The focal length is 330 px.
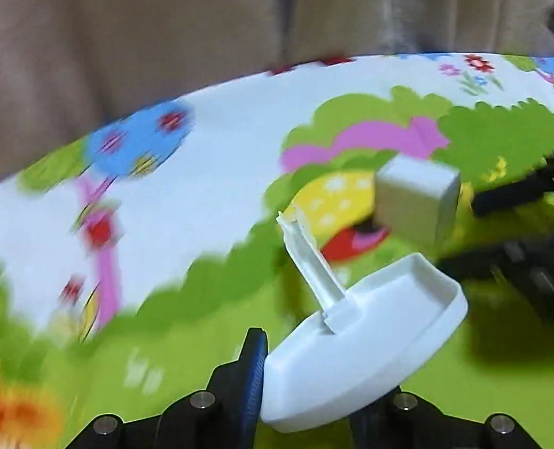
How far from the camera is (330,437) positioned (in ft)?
0.375

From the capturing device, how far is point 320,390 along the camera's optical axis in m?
0.078

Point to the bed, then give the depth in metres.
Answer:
(179,214), 0.237 metres

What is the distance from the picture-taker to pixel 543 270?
0.087 metres

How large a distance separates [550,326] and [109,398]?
0.784ft

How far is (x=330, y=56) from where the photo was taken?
30.0 cm

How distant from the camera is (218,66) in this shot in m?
0.273

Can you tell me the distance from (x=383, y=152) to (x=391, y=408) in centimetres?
22.1

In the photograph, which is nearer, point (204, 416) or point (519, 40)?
point (204, 416)

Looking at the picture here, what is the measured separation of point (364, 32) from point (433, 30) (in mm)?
109

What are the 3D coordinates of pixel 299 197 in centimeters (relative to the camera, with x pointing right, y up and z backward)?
(1.7, 2.0, -24.0)

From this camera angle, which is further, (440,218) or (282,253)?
(282,253)

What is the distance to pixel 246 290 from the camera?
187mm

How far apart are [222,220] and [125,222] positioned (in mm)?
76

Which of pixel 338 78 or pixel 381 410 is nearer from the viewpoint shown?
pixel 381 410

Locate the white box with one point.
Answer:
(416,205)

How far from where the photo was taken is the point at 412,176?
0.566 feet

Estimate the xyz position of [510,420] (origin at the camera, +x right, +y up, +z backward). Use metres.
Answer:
(0.058, -0.048, -0.056)

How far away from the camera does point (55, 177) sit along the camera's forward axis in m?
0.247
